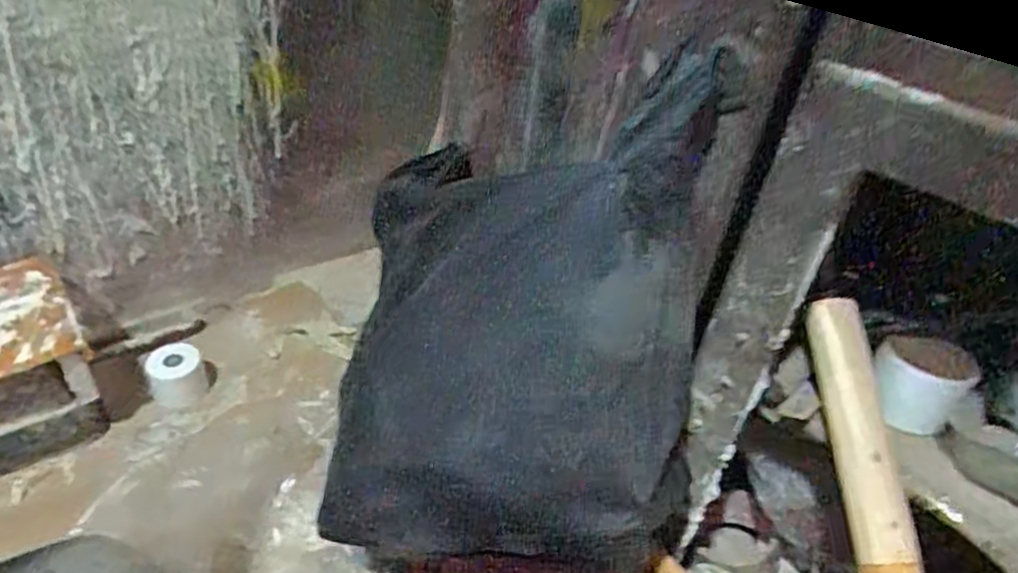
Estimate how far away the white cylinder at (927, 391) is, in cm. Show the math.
Edge pixels: (875, 377), (980, 377)
Physical size ≈ 7.9 cm
Size in pixels = 980 - 875 = 105 px
Focal length ≈ 690 px
Distance = focal length · physical size / size in pixels = 690 · 7.9 / 105 = 51.9 cm
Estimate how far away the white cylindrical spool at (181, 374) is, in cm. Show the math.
Edge pixels: (144, 375), (210, 375)
Physical size ≈ 8.2 cm
Size in pixels = 210 - 144 = 66 px
Distance = focal length · physical size / size in pixels = 690 · 8.2 / 66 = 85.7 cm
